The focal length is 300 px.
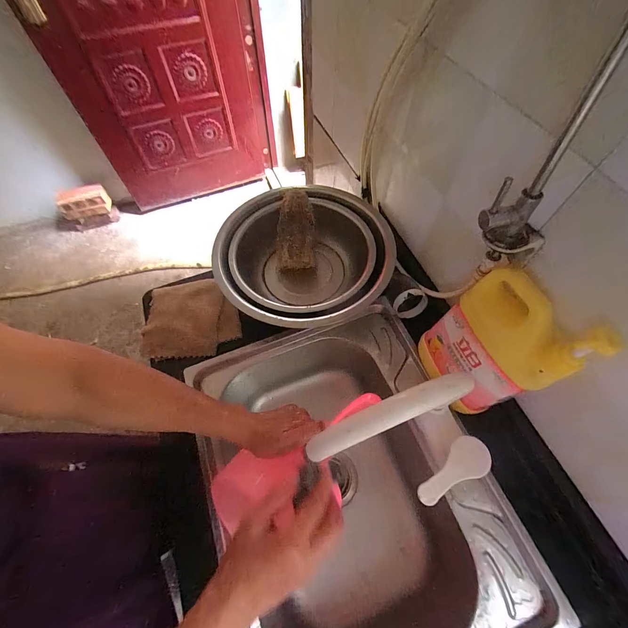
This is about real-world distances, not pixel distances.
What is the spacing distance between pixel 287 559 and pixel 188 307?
0.457m

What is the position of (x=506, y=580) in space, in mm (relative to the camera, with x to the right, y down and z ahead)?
(264, 364, 405)

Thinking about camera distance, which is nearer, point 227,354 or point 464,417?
point 464,417

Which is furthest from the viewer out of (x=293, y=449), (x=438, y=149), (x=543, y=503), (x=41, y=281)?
(x=41, y=281)

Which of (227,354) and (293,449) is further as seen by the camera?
(227,354)

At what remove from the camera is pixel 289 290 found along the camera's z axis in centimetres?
63.6

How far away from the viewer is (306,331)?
569 millimetres

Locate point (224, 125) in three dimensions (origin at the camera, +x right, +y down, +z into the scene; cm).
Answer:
(-43.6, -91.7, 144.2)

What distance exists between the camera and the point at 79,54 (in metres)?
0.989

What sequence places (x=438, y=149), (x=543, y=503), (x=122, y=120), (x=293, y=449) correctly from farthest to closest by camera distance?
(x=122, y=120) → (x=438, y=149) → (x=543, y=503) → (x=293, y=449)

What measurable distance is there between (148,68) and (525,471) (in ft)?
5.041

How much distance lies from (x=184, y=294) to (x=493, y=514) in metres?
0.648

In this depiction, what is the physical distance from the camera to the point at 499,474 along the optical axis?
0.462 meters

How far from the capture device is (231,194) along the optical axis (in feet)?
5.971

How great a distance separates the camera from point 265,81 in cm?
113.3

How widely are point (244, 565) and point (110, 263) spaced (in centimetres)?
172.2

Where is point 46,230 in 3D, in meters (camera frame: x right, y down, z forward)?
(-1.375, -0.429, 1.522)

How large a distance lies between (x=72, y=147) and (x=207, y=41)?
2.309 ft

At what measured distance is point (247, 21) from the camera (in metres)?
0.855

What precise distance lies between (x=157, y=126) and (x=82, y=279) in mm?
810

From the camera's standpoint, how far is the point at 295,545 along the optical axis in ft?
0.891

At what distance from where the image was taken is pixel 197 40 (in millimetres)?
1121

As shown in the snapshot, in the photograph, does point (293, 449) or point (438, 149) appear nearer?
point (293, 449)
